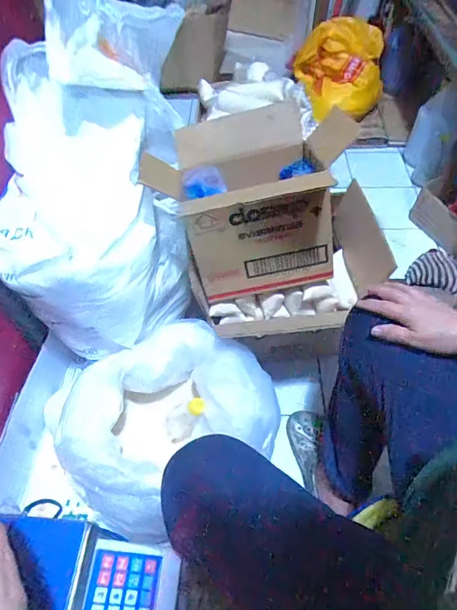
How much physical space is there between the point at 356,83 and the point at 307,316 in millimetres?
1064

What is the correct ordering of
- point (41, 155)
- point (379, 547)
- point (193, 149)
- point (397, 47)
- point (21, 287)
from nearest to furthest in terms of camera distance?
point (379, 547) → point (21, 287) → point (41, 155) → point (193, 149) → point (397, 47)

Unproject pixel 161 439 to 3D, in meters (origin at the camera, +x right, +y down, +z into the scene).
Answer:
(-0.153, 0.310, 0.874)

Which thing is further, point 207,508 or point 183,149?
point 183,149

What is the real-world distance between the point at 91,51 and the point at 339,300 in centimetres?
64.3

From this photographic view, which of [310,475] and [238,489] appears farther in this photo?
[310,475]

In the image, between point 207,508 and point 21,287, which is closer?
point 207,508

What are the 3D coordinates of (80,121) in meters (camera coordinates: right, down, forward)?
(-0.287, -0.353, 0.747)

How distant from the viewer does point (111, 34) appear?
725mm

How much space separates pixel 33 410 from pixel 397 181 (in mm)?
1323

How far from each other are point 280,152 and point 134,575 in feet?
2.435

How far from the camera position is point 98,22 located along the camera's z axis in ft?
2.257

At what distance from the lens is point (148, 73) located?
85.2 centimetres

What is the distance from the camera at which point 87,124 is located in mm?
754

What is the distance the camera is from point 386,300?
0.537 m

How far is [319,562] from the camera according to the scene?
0.403 m

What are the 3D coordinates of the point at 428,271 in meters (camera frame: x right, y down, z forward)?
(0.564, -0.095, 1.097)

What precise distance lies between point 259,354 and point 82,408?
1.311 feet

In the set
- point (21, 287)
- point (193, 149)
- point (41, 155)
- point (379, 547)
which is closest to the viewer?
point (379, 547)

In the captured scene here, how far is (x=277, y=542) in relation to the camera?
1.368ft

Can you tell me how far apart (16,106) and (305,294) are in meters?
0.650

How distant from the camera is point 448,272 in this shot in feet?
3.571

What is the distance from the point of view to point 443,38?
1.383 m
